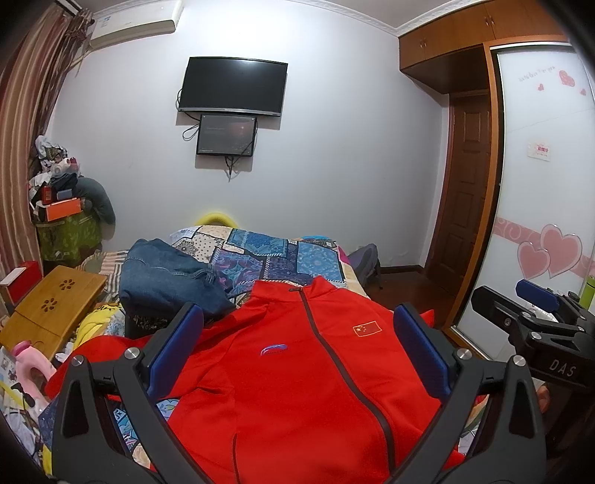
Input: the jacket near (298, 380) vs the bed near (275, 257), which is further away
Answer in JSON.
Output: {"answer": "bed"}
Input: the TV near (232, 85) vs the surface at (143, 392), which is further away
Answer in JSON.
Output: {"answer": "TV near (232, 85)"}
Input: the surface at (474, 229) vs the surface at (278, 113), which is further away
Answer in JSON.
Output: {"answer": "surface at (474, 229)"}
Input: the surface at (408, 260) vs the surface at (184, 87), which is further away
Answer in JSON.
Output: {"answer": "surface at (408, 260)"}
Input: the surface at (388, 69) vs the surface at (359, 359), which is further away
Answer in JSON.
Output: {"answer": "surface at (388, 69)"}
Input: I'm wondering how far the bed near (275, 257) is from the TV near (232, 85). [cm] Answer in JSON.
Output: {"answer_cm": 118.6}
